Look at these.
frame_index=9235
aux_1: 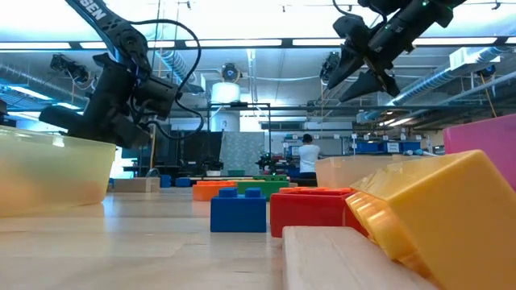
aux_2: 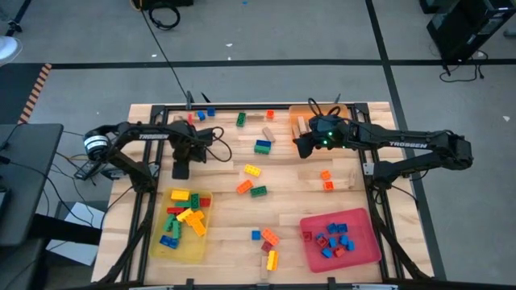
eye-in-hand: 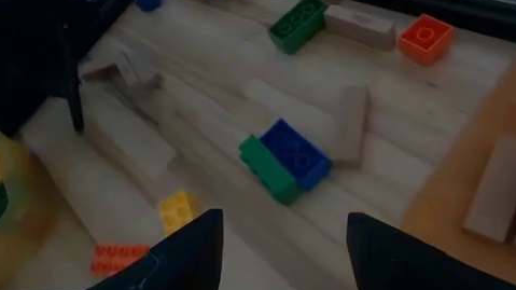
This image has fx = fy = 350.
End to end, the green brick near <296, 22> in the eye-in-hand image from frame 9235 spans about 7 cm.
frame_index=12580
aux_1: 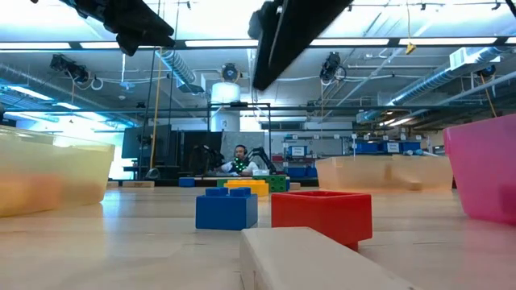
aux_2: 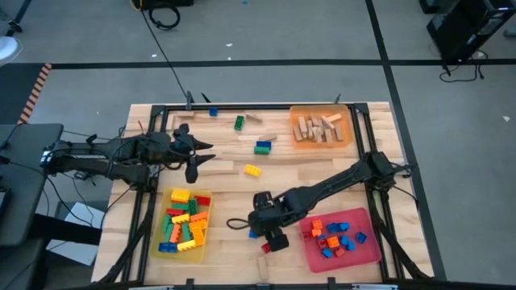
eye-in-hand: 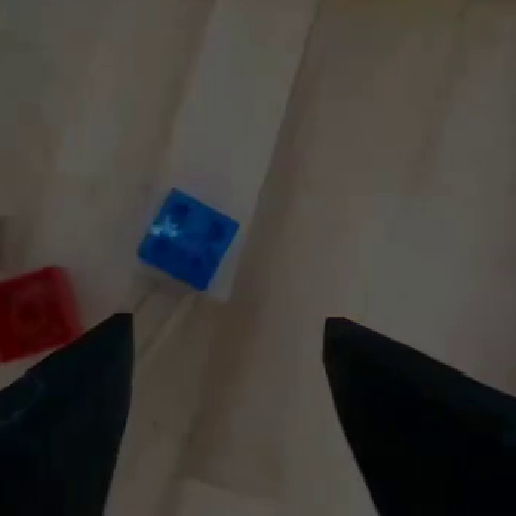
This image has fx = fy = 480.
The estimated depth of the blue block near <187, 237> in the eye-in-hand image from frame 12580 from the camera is 19 cm.
